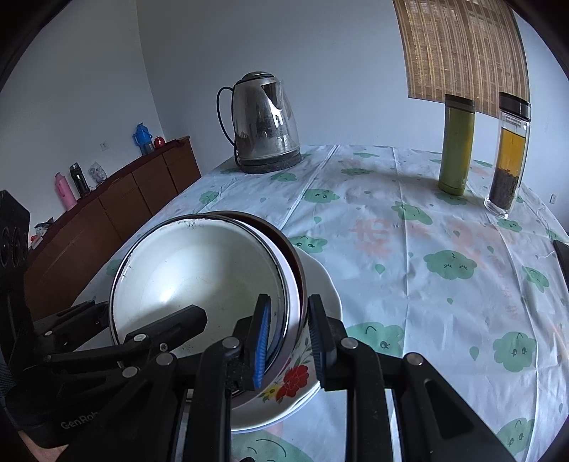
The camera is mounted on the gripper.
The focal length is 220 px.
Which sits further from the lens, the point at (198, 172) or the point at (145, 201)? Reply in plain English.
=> The point at (198, 172) is farther.
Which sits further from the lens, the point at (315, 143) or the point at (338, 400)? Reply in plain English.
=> The point at (315, 143) is farther.
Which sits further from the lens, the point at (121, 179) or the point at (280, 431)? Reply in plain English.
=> The point at (121, 179) is farther.
